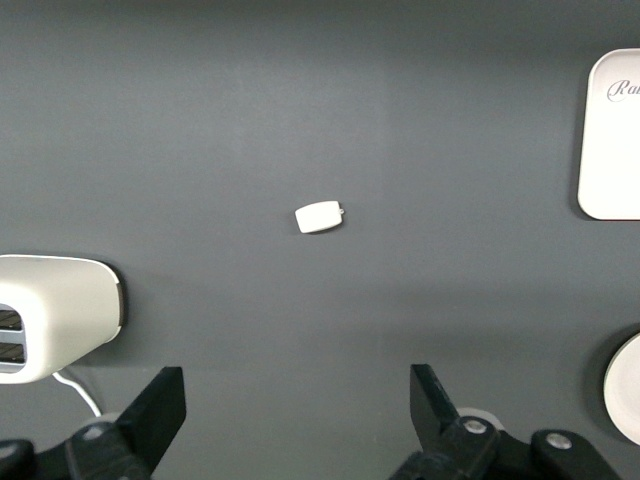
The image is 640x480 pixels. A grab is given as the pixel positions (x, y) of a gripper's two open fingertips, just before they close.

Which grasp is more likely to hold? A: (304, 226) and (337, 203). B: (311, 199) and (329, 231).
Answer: B

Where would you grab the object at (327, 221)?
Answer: [[314, 195], [326, 234]]

